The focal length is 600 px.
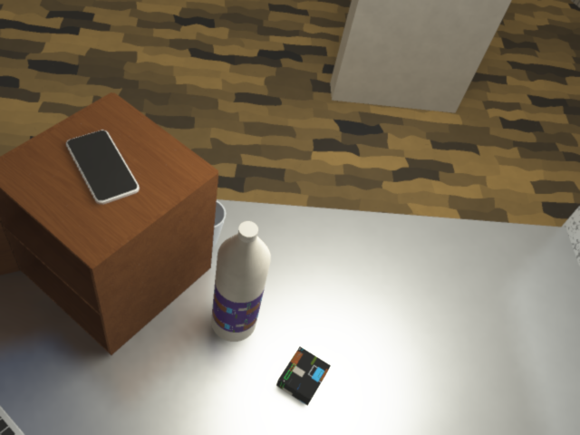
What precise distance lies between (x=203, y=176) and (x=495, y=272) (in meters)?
0.719

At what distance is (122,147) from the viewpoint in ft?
3.270

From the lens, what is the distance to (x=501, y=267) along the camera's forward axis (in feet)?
4.407

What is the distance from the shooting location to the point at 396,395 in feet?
3.694

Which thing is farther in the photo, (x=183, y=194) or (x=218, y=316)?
(x=218, y=316)

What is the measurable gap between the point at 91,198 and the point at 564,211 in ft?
6.512

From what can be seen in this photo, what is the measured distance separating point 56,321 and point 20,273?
0.433 ft

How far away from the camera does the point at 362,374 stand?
1.141 m

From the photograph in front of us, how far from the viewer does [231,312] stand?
3.441 ft

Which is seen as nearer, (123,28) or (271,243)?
(271,243)

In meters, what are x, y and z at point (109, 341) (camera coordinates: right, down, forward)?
(-0.316, 0.216, 1.045)

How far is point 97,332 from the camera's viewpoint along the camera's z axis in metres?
1.107

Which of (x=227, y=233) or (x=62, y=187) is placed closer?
(x=62, y=187)

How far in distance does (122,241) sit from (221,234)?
0.411 meters

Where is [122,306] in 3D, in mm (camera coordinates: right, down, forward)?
(-281, 150, 1006)

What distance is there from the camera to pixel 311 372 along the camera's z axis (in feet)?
3.597

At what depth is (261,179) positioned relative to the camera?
2216mm
